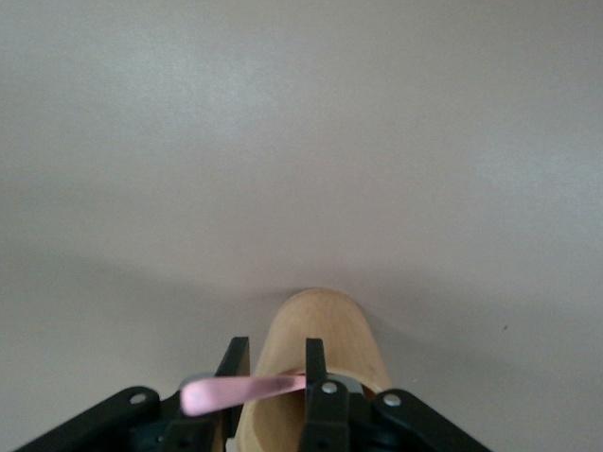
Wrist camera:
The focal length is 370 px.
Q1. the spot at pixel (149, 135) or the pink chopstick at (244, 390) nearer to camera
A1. pink chopstick at (244, 390)

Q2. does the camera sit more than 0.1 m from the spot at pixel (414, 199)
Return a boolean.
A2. true

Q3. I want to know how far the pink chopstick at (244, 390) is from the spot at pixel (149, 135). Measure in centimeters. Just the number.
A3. 22.6

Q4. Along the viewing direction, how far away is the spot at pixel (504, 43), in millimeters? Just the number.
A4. 264

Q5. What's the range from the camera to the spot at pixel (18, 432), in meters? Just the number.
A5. 0.316

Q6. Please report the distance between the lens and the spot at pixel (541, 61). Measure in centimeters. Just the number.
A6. 26.5

